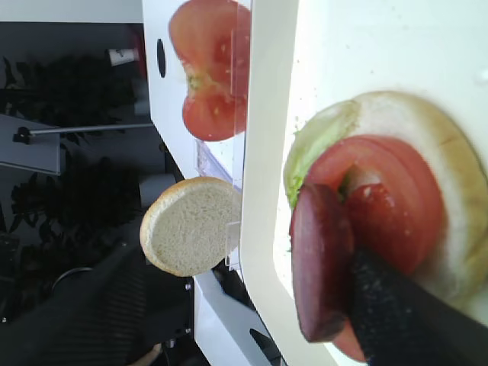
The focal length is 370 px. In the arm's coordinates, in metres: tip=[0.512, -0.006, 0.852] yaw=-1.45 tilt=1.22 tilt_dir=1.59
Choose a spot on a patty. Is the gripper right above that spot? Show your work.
Patty: at (319, 266)
Spot straight below the gripper: (307, 262)
Error right in the image: about 0.009 m
Error up in the image: about 0.004 m
Image right, in the arm's axes = (cos(yaw), sin(yaw)) = (cos(-1.45), sin(-1.45)) = (0.121, -0.993)
Image up, in the arm's axes = (-sin(yaw), cos(yaw)) = (0.993, 0.121)
Move = error right * image right + error up * image up = 0.009 * (0.121, -0.993) + 0.004 * (0.993, 0.121) = (0.005, -0.008) m
New position = tip + move = (0.512, -0.006) + (0.005, -0.008) = (0.517, -0.014) m
Length of the move = sqrt(0.005^2 + (-0.008)^2) = 0.009 m
Lined up (within 0.02 m)? 0.009 < 0.02, so yes
